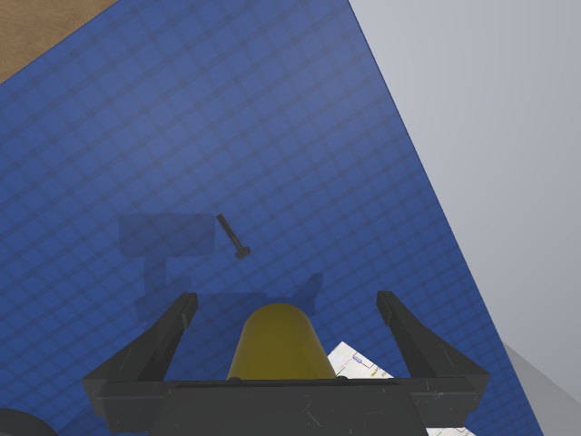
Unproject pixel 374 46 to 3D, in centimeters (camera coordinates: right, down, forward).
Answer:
(29.3, -59.8, 89.7)

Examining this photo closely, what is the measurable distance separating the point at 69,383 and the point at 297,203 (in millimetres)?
245

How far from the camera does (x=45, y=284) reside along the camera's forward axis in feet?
0.634

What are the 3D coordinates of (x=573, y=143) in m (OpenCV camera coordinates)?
(1.171, -0.306, 1.062)

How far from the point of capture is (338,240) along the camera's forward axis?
0.208 metres

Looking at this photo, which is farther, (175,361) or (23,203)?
(175,361)

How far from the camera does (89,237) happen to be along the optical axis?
0.616 feet

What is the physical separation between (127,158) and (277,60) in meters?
0.122

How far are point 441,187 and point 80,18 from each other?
1.188 metres

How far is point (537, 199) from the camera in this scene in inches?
43.75

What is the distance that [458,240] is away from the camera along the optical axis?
1124mm

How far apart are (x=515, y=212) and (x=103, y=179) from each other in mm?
1450

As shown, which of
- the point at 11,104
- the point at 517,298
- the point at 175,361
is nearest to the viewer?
the point at 11,104

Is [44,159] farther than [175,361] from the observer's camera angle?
No

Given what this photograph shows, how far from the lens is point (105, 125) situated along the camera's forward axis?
17.0cm

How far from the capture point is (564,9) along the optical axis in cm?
92.7

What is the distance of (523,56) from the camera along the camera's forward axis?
95.5 cm
